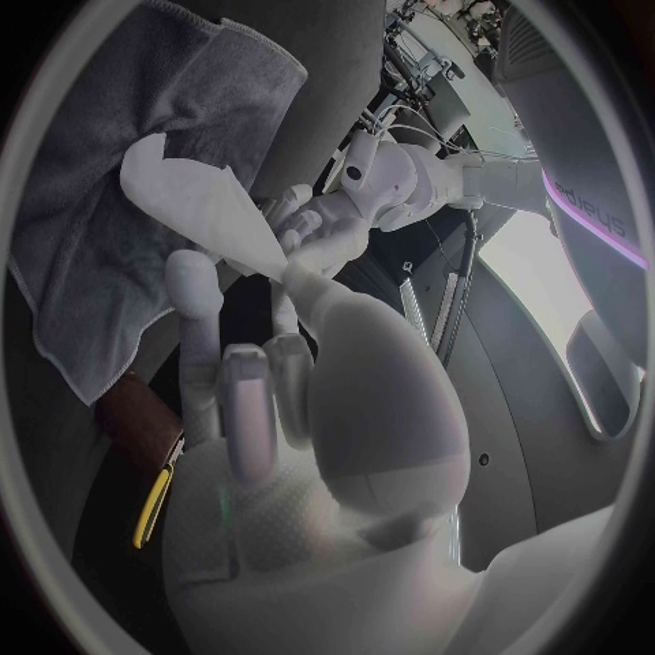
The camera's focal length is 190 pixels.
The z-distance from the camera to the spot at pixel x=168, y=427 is 17.2 cm.
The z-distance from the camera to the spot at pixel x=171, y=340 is 28.3 cm.
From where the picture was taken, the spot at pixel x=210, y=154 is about 13.7 cm away.
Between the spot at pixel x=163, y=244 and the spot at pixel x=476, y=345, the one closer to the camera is the spot at pixel x=163, y=244.
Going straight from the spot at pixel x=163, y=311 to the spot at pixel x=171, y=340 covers 10.9 cm.
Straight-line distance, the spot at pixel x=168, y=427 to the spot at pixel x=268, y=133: 34.1 cm.
